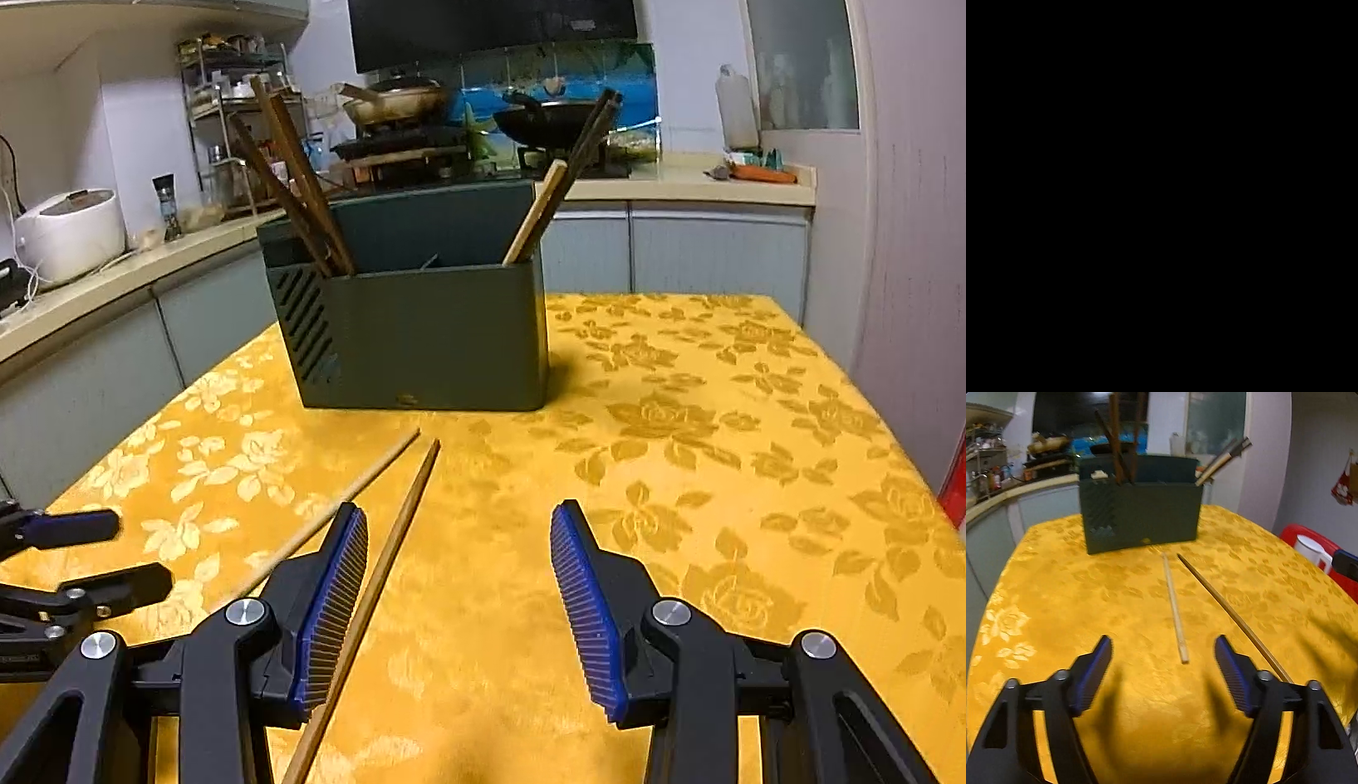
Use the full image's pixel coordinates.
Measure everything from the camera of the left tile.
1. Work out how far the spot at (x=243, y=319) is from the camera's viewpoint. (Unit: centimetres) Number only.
104.1
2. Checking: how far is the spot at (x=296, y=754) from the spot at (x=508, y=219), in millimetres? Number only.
344
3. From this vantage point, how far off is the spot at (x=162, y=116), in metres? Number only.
1.076
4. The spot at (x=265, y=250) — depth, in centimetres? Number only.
36.4
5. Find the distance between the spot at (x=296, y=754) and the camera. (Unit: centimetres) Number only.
15.3
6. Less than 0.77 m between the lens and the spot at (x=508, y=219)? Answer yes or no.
Yes
